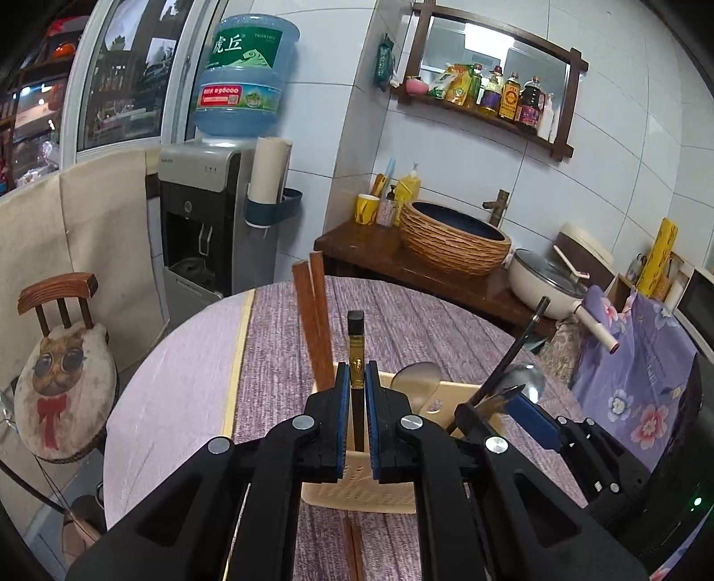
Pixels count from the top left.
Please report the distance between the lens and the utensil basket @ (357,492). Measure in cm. 18.5 centimetres
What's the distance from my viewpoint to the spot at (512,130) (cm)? 75.2 centimetres
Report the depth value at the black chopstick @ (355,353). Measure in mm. 124 millimetres
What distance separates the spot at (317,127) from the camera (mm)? 687 millimetres
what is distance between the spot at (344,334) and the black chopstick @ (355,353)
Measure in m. 0.334 metres
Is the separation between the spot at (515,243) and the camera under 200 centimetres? yes
